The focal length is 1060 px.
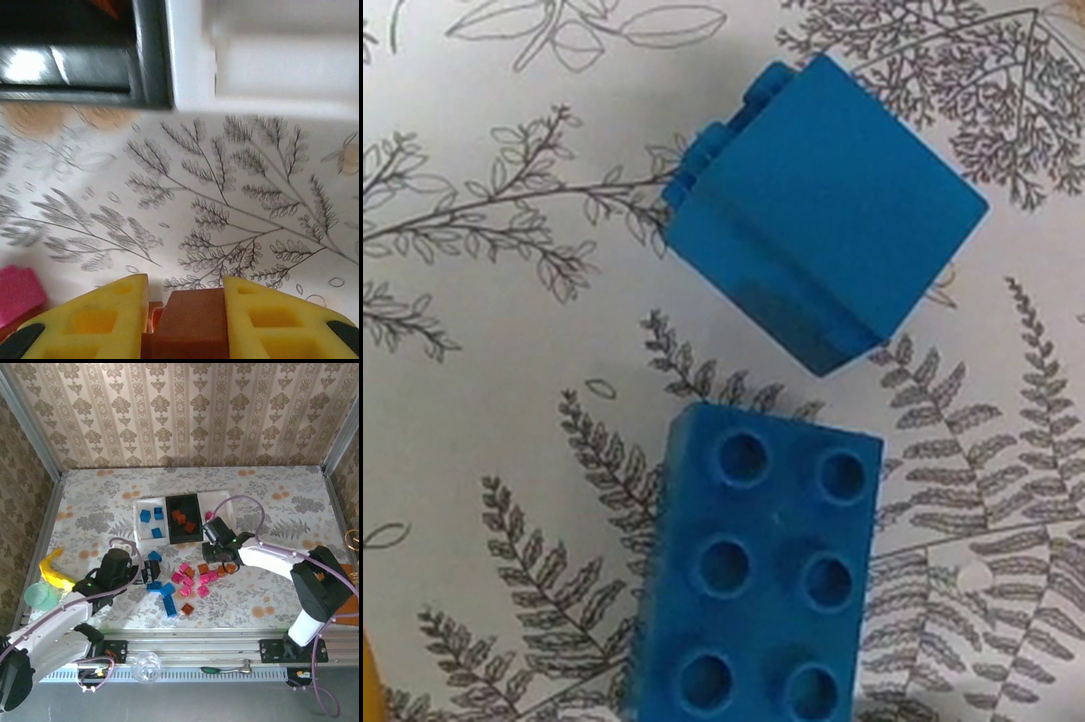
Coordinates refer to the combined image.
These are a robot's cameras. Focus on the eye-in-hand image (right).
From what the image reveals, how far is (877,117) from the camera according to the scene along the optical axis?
0.170 metres

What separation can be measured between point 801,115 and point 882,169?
0.62 inches

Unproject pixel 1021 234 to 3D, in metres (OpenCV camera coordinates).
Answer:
(0.060, -0.026, 0.208)

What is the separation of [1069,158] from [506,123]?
114 mm

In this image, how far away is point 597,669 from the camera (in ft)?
0.569

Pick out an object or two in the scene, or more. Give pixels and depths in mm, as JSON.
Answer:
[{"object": "six-stud blue brick", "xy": [760, 576], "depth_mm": 162}, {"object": "tilted blue block", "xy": [819, 213], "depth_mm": 164}]

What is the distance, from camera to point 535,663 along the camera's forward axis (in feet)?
0.563

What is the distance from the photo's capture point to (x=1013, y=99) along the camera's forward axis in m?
0.215

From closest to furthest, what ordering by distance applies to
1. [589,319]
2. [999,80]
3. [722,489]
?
1. [722,489]
2. [589,319]
3. [999,80]

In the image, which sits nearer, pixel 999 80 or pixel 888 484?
pixel 888 484

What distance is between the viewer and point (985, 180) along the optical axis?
0.209 m

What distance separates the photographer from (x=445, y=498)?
0.173 metres

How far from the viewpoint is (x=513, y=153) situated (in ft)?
0.613

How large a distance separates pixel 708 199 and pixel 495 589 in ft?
0.225

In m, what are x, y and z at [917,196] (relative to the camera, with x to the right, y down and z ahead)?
(0.032, -0.027, 0.169)

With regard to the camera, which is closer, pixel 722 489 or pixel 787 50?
pixel 722 489

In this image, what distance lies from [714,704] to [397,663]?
0.048 m

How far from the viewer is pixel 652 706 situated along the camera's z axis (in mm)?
155
